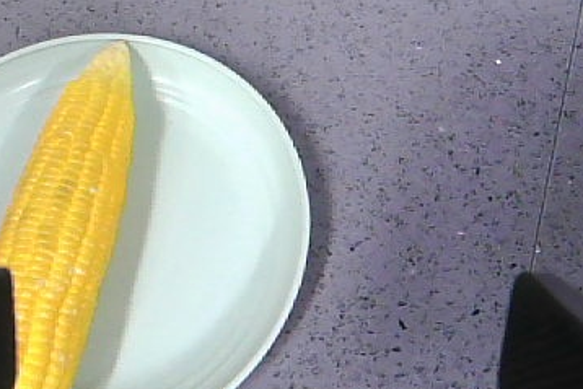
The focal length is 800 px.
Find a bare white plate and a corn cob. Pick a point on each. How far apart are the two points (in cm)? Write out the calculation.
Bare white plate: at (204, 279), depth ≈ 36.0 cm
Corn cob: at (59, 230), depth ≈ 32.5 cm
Gap in the image plane ≈ 6.2 cm
Depth gap = 36.0 - 32.5 = 3.5 cm
Straight-line distance = √(gap in the image plane² + depth gap²) = √(6.2² + 3.5²) = 7.1 cm
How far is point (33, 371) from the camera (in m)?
0.298
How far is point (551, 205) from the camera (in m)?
0.384
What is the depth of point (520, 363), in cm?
10.7
